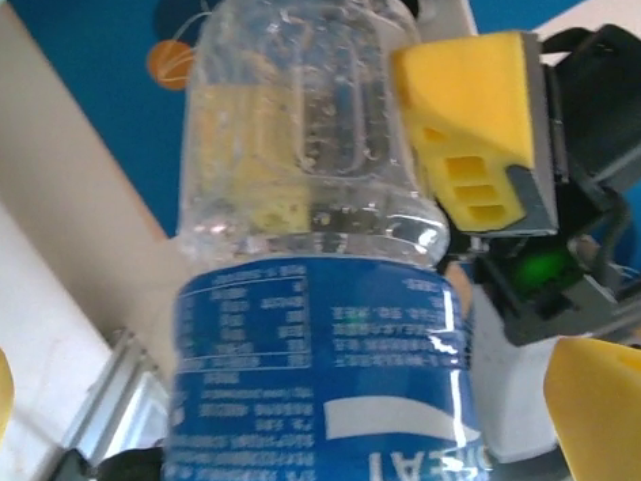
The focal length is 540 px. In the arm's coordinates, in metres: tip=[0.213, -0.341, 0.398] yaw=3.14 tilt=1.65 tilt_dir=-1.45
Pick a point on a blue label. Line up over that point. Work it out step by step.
Blue label: pixel (321, 374)
Spot straight below the gripper: (275, 367)
Error right in the image ≈ 0.000 m
Error up in the image ≈ -0.007 m
Image right, in the arm's axes = (cos(yaw), sin(yaw)) = (cos(3.14), sin(3.14)) = (-1.000, 0.002)
Image up, in the arm's axes = (-sin(yaw), cos(yaw)) = (-0.002, -1.000)
Move = error right · image right + error up · image up = 0.000 · (-1.000, 0.002) + (-0.007) · (-0.002, -1.000) = (0.000, 0.007) m
New position = tip + move = (0.213, -0.341) + (0.000, 0.007) = (0.213, -0.334) m
Distance to move = √(0.000² + 0.007²) = 0.007 m
Lined up already (within 0.02 m)? 0.007 < 0.02, so yes
